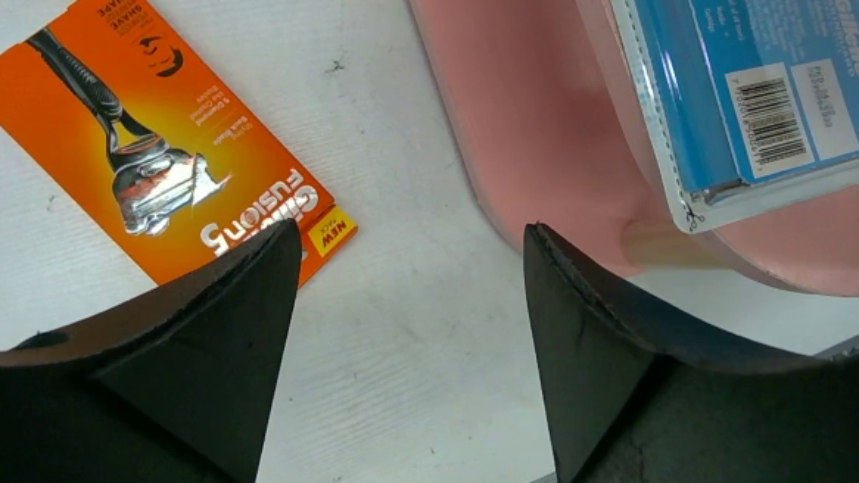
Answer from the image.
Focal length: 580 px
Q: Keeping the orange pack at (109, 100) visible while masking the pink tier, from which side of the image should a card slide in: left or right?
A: right
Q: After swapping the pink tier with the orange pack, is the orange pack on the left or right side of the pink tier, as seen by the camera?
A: right
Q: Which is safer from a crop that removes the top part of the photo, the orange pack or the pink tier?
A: the orange pack
